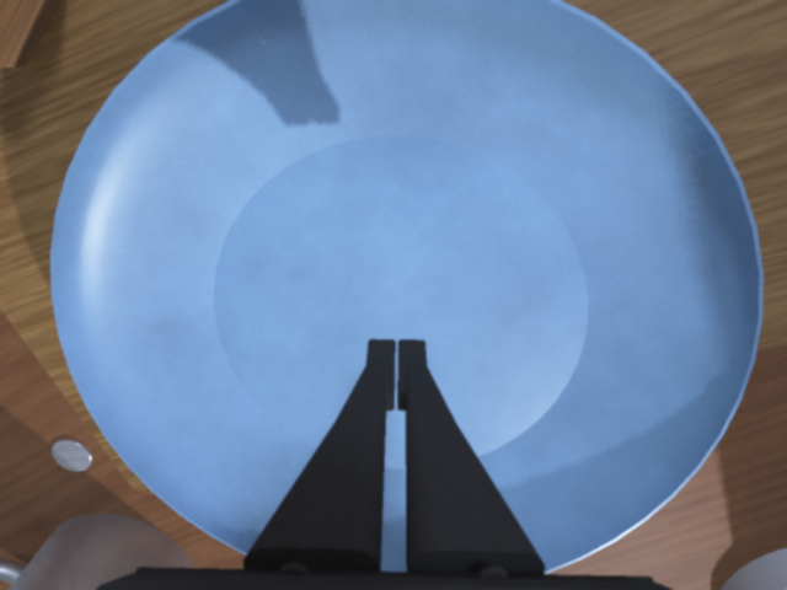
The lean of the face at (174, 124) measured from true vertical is 59 deg.
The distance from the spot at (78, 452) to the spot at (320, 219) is 190 millimetres.
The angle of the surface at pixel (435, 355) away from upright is 90 deg.
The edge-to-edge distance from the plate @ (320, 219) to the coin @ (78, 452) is 61 millimetres.
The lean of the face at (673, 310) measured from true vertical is 63 deg.
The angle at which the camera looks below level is 64 deg.
